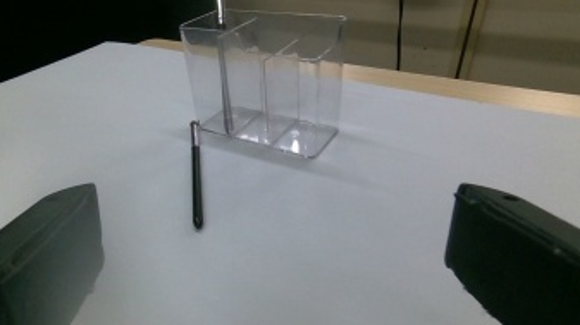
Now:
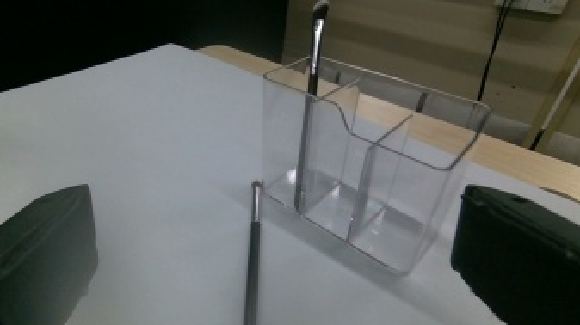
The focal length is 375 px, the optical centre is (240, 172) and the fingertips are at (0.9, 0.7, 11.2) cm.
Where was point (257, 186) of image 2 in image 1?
[194, 124]
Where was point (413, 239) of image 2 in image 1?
[319, 136]
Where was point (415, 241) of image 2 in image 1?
[320, 136]
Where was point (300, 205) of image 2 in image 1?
[229, 126]
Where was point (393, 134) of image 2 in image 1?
[286, 53]
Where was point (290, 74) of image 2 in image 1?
[202, 24]
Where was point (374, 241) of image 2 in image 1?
[290, 142]
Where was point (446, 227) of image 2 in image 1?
[346, 127]
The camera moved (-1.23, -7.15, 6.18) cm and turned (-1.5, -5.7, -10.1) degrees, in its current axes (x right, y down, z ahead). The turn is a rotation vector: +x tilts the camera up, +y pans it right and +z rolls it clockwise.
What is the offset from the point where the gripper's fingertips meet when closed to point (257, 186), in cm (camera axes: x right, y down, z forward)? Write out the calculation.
In image 1: (194, 124)
Lens distortion: small
Corrected for the turn = (194, 124) rotated by (1.5, 5.7, 10.1) degrees = (241, 110)
Shift in y = 110 - 186 = -76 px
Pixels from centre = 110 - 172 = -62 px
Depth = (focal length * move down - pixels from centre * move ahead) / shift = (375 * (-7.15) - (-62) * 6.18) / (-76) = (-2681.25 - (-383.16)) / (-76) = -2298.09 / (-76) = 30.2 cm
Right of the camera = (x - centre x) * depth / focal length = (257 - 240) * 30.2 / 375 = 1.4 cm
Down from the camera = (y - centre y) * depth / focal length = (186 - 172) * 30.2 / 375 = 1.1 cm
Offset = (right, down, depth) - fingertips = (1.4, 1.1, 30.2) - (0.9, 0.7, 11.2) = (0.5, 0.4, 19.0) cm
Is that point where the fingertips would close? no
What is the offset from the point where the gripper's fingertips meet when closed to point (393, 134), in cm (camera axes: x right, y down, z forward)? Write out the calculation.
In image 1: (286, 53)
Lens distortion: small
Corrected for the turn = (286, 53) rotated by (1.5, 5.7, 10.1) degrees = (347, 53)
Shift in y = 53 - 134 = -81 px
Pixels from centre = 53 - 172 = -119 px
Depth = (focal length * move down - pixels from centre * move ahead) / shift = (375 * (-7.15) - (-119) * 6.18) / (-81) = (-2681.25 - (-735.42)) / (-81) = -1945.83 / (-81) = 24.0 cm
Right of the camera = (x - centre x) * depth / focal length = (393 - 240) * 24.0 / 375 = 9.8 cm
Down from the camera = (y - centre y) * depth / focal length = (134 - 172) * 24.0 / 375 = -2.4 cm
Offset = (right, down, depth) - fingertips = (9.8, -2.4, 24.0) - (0.9, 0.7, 11.2) = (8.9, -3.1, 12.8) cm
Is that point where the fingertips would close? no
